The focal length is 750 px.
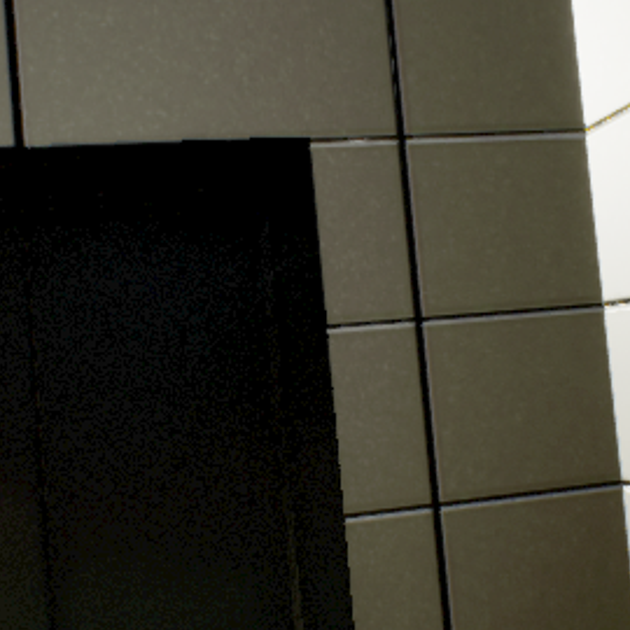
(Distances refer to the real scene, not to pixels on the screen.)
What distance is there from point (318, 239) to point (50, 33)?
2.82 ft

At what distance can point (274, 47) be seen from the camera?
2.02 meters

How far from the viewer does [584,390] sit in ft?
6.99

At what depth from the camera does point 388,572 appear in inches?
77.4

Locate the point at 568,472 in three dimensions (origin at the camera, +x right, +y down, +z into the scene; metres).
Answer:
(0.70, 0.44, 2.10)

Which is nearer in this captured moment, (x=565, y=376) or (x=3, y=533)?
(x=3, y=533)

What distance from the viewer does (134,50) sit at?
193 cm

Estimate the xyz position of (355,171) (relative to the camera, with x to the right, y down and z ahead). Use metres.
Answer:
(0.10, -0.38, 2.04)

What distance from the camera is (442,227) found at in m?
2.08

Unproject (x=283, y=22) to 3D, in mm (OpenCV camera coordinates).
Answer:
(-90, -782, 2026)

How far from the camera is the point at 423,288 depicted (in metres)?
2.05

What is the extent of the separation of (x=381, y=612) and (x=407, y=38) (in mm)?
1554

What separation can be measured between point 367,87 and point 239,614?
1.47 meters

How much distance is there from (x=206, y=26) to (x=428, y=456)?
4.21 ft

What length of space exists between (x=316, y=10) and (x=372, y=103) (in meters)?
0.29

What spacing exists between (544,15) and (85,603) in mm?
2062

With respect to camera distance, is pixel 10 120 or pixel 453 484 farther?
pixel 453 484

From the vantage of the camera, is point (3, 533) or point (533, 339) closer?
point (3, 533)

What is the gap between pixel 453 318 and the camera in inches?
81.2

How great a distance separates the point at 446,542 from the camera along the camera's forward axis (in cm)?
201

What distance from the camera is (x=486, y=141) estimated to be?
2129 mm
